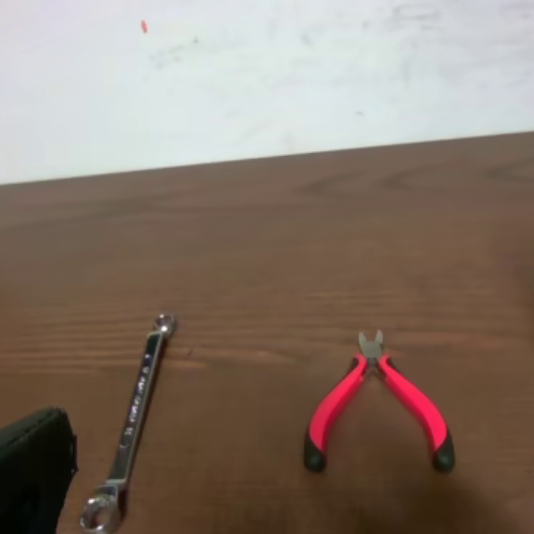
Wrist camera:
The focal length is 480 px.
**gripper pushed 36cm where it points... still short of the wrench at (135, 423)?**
No

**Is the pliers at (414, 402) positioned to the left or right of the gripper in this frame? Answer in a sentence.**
To grasp the pliers at (414, 402), the jaws have to slide right.

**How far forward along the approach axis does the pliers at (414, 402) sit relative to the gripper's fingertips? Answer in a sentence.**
The approach depth from the fingertips to the pliers at (414, 402) is about 14.4cm.

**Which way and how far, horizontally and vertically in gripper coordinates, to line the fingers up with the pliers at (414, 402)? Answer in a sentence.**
The in-plane displacement from the gripper axis to the pliers at (414, 402) amounts to 6.1cm to the right and 11.9cm down.

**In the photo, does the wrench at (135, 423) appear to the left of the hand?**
Yes

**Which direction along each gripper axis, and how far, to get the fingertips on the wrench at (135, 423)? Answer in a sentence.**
Measured from the fingertips in the gripper frame, the wrench at (135, 423) lies 10.7cm to the left, 14.5cm down and 15.4cm forward.

